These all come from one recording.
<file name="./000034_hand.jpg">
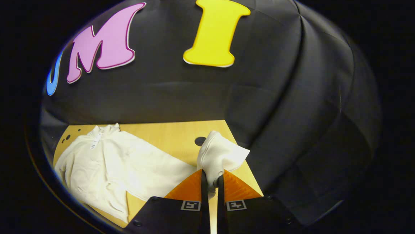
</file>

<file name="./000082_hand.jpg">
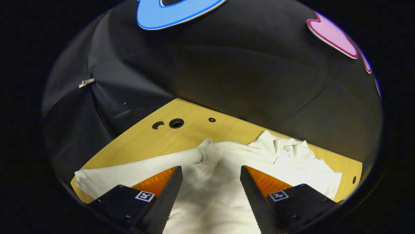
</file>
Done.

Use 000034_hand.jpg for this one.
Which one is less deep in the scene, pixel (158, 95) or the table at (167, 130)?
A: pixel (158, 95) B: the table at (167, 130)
A
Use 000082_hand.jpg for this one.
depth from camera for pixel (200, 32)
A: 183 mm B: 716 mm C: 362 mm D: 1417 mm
A
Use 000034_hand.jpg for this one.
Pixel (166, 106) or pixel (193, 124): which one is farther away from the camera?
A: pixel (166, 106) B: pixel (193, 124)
B
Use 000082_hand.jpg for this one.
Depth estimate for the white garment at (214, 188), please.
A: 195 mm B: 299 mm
A
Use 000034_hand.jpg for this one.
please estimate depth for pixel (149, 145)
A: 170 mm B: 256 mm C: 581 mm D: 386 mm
D
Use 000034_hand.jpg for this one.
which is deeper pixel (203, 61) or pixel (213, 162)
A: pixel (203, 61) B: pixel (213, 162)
A
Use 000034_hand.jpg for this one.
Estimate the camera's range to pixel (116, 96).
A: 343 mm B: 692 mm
A
